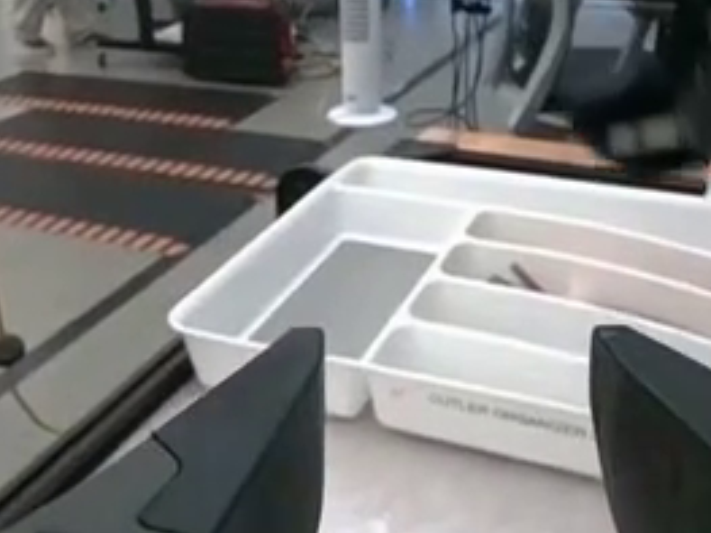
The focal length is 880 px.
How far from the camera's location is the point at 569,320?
534mm

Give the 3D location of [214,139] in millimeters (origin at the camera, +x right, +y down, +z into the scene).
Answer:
(-552, -503, 3461)

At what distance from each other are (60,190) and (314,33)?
1888mm

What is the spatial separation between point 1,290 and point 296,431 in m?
2.517

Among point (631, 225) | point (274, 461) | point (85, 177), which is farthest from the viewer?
point (85, 177)

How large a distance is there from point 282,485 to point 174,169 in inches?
125.13

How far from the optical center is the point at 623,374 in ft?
0.305

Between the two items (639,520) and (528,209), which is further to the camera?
(528,209)

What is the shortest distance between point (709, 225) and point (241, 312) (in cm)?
34.6

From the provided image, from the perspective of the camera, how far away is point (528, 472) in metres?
0.462

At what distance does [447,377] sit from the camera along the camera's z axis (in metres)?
0.495

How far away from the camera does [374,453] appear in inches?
18.86

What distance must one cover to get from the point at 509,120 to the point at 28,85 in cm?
292.9

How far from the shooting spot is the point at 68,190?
3.039 metres

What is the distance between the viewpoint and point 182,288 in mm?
2395

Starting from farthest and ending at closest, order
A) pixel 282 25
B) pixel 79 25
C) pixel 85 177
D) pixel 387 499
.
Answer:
pixel 79 25
pixel 282 25
pixel 85 177
pixel 387 499

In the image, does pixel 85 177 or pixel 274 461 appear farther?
pixel 85 177

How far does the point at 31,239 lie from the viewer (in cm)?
269.1

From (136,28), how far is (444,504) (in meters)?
4.594

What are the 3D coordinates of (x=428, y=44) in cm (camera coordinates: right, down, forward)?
(33.6, -101.6, 396.0)

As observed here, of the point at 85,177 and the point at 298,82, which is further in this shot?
the point at 298,82

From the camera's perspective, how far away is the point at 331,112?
11.938ft

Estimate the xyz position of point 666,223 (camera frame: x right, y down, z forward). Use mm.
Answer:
(233, -32, 646)
